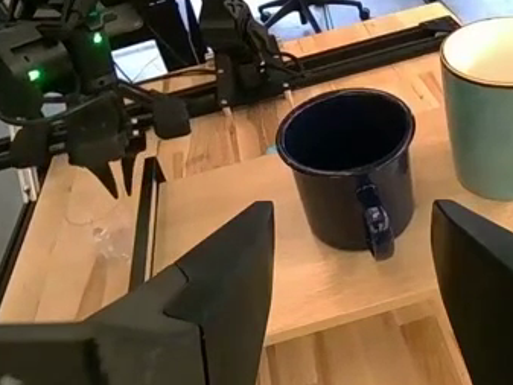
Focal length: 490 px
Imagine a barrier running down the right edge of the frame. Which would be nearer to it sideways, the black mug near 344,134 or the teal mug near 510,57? the teal mug
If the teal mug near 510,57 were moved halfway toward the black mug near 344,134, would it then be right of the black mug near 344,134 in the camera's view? yes
